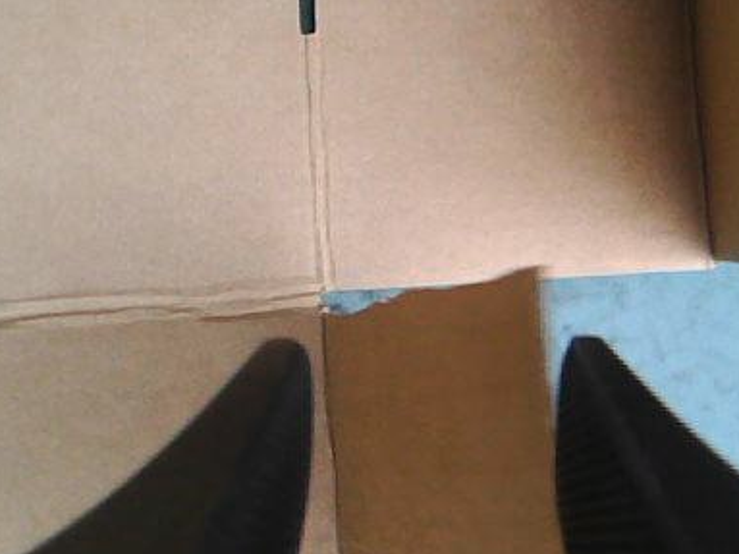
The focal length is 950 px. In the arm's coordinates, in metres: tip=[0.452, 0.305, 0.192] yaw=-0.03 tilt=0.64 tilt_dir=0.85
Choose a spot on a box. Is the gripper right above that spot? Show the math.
Box: at (97, 172)
Spot straight below the gripper: (228, 340)
Gap right in the picture ≈ -0.029 m
Gap up in the picture ≈ 0.036 m
Picture right, in the arm's axes = (cos(yaw), sin(yaw)) = (cos(-0.03), sin(-0.03)) = (1.000, -0.030)
Picture up, in the arm's axes = (-sin(yaw), cos(yaw)) = (0.030, 1.000)
Move = gap right · picture right + gap up · picture up = -0.029 · (1.000, -0.030) + 0.036 · (0.030, 1.000) = (-0.028, 0.037) m
New position = tip + move = (0.452, 0.305) + (-0.028, 0.037) = (0.424, 0.342) m
Length of the move = √((-0.028)² + 0.037²) = 0.046 m
Lined up (within 0.02 m)? 0.046 ≥ 0.02, so no
